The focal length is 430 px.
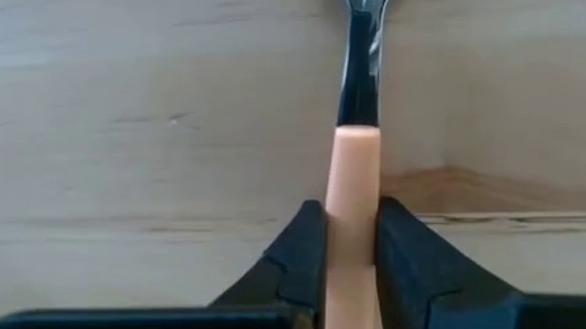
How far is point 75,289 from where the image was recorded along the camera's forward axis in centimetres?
13.6

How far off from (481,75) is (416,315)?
57 mm

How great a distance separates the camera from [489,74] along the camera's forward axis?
9.4 cm

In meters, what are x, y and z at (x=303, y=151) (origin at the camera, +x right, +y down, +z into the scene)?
(0.003, -0.003, 0.107)

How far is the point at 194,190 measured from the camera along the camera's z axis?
0.380ft

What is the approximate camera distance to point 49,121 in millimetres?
112

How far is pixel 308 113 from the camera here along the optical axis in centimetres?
10.3

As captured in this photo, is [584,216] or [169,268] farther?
[169,268]

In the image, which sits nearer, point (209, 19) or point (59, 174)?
point (209, 19)

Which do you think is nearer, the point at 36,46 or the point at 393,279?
the point at 393,279

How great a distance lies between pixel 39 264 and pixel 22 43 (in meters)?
0.067

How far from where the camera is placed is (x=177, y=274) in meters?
0.128

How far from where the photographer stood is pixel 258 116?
0.105 m

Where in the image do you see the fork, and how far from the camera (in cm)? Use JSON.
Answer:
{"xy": [357, 66], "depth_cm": 8.9}

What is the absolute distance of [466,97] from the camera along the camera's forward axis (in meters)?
0.097

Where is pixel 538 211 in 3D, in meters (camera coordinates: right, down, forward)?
(0.062, 0.012, 0.107)

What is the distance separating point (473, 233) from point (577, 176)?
28 millimetres

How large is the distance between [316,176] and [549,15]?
2.52 inches
